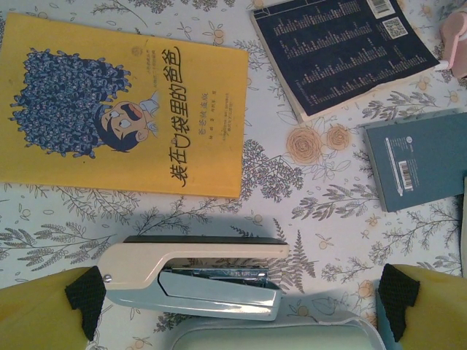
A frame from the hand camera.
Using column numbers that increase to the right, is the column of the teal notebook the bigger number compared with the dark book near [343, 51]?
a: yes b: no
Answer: a
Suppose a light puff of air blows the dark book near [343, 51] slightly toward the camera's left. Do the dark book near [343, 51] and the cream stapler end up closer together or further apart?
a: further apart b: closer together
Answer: b
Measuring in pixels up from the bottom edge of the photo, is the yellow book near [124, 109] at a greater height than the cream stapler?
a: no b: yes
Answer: b
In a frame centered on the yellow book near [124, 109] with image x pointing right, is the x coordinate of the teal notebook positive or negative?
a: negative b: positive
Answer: b
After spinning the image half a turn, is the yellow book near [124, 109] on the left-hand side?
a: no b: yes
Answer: a
